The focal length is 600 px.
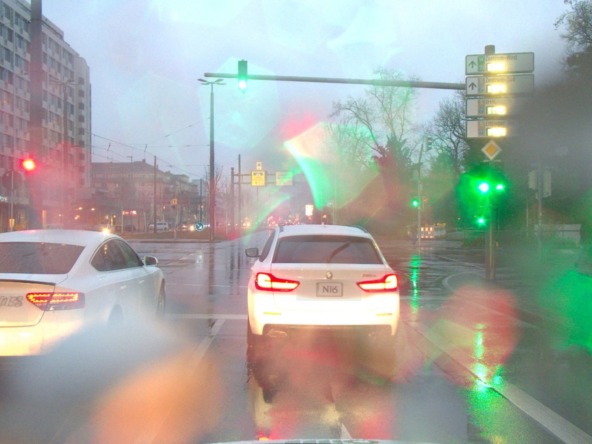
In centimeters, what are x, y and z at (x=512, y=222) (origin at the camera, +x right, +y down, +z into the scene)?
(2844, 6, 7830)

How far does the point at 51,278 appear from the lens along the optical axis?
17.1ft

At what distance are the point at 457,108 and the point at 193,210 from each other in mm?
34998

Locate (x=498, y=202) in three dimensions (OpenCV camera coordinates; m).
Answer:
(25.86, -2.40, 76.05)

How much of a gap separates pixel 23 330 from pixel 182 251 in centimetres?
3997

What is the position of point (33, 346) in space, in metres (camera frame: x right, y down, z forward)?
(-2.19, 0.99, 5.00)

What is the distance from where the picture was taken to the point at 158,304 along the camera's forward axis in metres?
8.22

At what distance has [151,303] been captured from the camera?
25.1 ft

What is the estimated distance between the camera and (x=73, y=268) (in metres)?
5.34

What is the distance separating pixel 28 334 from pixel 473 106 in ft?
45.6

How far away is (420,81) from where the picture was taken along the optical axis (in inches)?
654

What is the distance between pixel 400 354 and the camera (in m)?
6.40

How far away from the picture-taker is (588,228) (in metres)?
19.3

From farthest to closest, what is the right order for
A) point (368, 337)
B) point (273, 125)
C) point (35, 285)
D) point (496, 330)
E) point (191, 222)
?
point (273, 125) > point (191, 222) > point (496, 330) > point (368, 337) > point (35, 285)

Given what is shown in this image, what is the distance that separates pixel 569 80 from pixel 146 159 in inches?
1481

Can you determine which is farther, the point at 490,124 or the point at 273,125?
the point at 273,125

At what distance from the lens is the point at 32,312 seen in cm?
505

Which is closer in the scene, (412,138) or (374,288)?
(374,288)

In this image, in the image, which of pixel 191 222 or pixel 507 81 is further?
pixel 191 222

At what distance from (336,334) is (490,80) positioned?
1200 cm

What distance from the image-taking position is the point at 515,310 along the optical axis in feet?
35.0

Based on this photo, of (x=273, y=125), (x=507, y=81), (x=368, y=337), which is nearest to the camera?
(x=368, y=337)

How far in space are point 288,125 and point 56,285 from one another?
212 feet
